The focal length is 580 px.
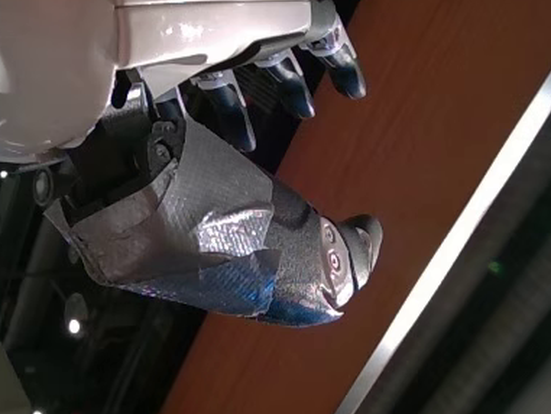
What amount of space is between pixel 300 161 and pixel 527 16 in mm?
309

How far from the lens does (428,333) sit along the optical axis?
116.51 inches

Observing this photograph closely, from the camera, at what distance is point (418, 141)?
62.8 centimetres

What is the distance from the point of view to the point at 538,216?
8.804ft

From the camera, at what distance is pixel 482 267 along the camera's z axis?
2.82 m

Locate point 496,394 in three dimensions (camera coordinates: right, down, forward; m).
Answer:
(1.046, 0.889, 2.738)

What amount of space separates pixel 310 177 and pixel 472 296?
2.35m

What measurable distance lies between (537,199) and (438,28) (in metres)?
2.32

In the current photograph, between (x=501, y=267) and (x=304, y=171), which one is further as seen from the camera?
(x=501, y=267)

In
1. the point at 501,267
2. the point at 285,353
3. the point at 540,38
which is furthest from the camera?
the point at 501,267

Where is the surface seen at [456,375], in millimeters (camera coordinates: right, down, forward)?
(894, 837, 2862)

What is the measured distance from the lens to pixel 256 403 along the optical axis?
766mm

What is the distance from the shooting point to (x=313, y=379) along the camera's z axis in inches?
27.66

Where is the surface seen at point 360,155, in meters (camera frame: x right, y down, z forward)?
(0.100, -0.061, 0.682)

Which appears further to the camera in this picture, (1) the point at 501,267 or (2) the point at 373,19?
(1) the point at 501,267

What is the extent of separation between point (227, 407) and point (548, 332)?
2247mm

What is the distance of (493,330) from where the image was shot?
276.5cm

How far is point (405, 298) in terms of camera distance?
61.9cm

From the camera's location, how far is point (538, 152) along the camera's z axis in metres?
2.70

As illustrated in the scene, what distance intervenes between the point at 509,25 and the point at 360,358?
385mm

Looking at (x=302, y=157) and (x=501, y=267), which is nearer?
(x=302, y=157)

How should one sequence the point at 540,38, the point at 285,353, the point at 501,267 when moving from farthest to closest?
the point at 501,267 → the point at 285,353 → the point at 540,38

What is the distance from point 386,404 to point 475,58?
9.184ft
